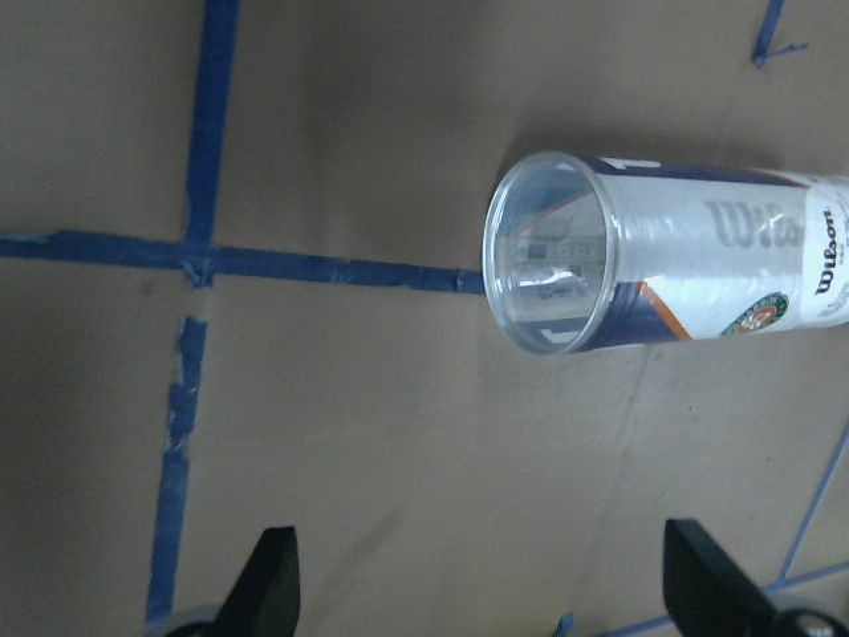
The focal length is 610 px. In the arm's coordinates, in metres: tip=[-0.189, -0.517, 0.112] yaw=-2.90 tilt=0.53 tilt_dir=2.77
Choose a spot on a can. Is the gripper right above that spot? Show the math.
Can: at (608, 252)
Going straight down, the gripper lands at: (343, 368)
Error right in the image ≈ 0.070 m
Error up in the image ≈ 0.059 m
Image right, in the arm's axes = (cos(yaw), sin(yaw)) = (cos(-2.90), sin(-2.90)) = (-0.971, -0.239)
Image up, in the arm's axes = (-sin(yaw), cos(yaw)) = (0.239, -0.971)
Move = error right × image right + error up × image up = 0.070 × (-0.971, -0.239) + 0.059 × (0.239, -0.971) = (-0.054, -0.074) m
Goal = tip + move = (-0.189, -0.517) + (-0.054, -0.074) = (-0.243, -0.591) m
Distance to move = √((-0.054)² + (-0.074)²) = 0.092 m
Lined up (within 0.02 m)? 0.092 ≥ 0.02, so no
